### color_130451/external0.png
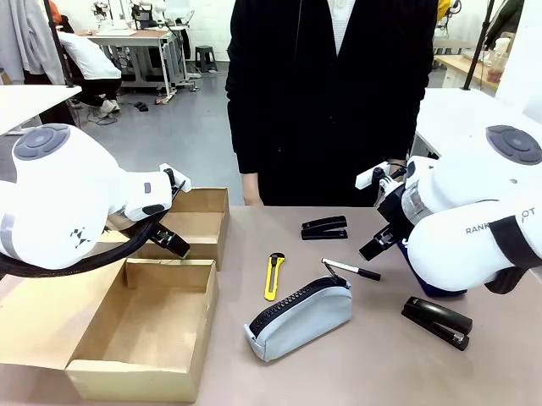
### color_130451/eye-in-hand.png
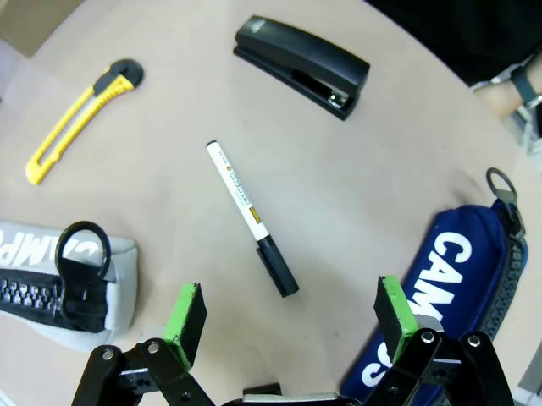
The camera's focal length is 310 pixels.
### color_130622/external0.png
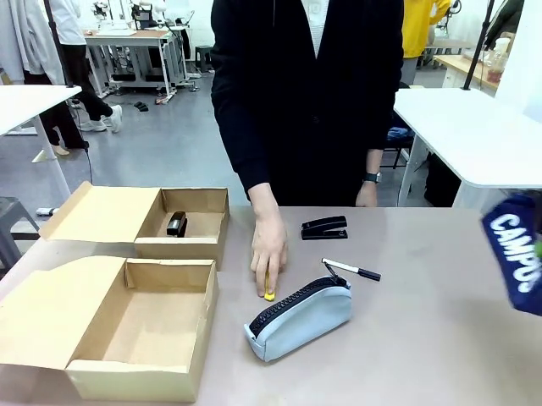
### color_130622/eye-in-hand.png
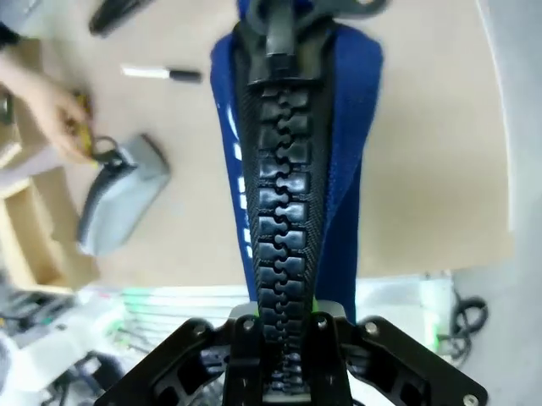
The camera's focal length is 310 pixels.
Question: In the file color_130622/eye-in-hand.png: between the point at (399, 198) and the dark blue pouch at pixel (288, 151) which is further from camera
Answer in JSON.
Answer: {"result": "point at (399, 198)"}

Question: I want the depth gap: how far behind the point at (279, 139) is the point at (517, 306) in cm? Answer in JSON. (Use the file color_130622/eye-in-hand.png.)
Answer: {"result_cm": 106}

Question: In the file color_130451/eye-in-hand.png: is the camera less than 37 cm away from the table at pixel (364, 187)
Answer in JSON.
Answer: {"result": true}

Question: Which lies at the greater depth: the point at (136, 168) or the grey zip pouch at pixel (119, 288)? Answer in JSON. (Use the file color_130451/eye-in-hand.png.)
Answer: {"result": "point at (136, 168)"}

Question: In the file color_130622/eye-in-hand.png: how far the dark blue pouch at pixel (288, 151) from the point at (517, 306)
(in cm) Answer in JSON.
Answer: {"result_cm": 171}

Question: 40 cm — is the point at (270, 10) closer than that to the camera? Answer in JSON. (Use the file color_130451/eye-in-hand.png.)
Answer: {"result": true}

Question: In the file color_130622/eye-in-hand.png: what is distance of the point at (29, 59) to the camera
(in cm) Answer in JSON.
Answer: {"result_cm": 43}

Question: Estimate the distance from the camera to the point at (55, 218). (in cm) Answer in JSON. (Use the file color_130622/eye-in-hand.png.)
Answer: {"result_cm": 48}

